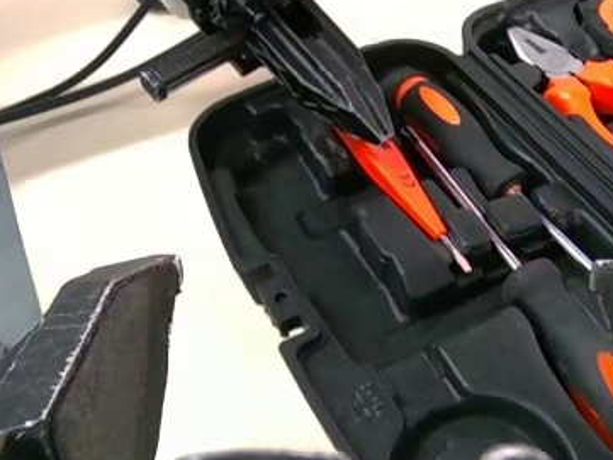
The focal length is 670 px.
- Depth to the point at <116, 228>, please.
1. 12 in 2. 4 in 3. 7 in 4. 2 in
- 1. 12 in
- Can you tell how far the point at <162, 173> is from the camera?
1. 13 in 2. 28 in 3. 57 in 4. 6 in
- 1. 13 in
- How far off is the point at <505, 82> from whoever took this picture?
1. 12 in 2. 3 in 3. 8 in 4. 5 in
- 1. 12 in
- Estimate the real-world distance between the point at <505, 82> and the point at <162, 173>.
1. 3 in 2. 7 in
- 2. 7 in
